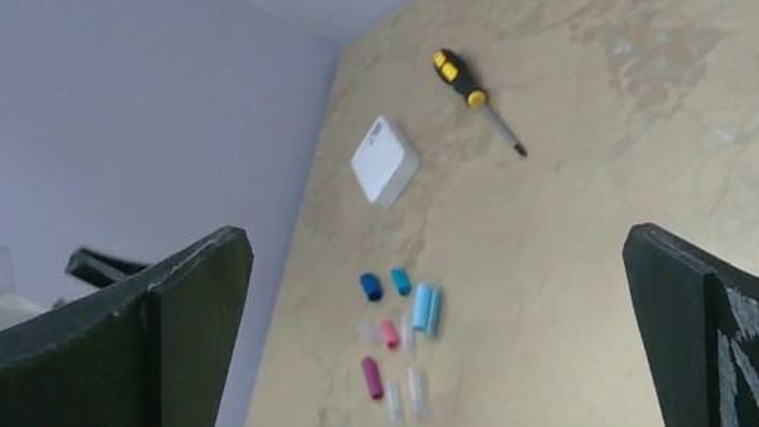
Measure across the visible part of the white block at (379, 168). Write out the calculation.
True span: about 7.7 cm
Edges: (364, 191), (403, 135)
Span in pixels = sqrt((403 - 364)^2 + (191 - 135)^2) = 68 px
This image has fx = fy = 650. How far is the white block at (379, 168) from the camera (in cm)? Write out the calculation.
Depth = focal length * true span / span in pixels = 650 * 7.7 / 68 = 73.6 cm
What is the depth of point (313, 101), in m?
0.972
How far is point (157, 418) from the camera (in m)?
0.100
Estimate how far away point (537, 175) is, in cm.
53.6
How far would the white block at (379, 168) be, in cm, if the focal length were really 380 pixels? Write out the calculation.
Depth = focal length * true span / span in pixels = 380 * 7.7 / 68 = 43.0 cm
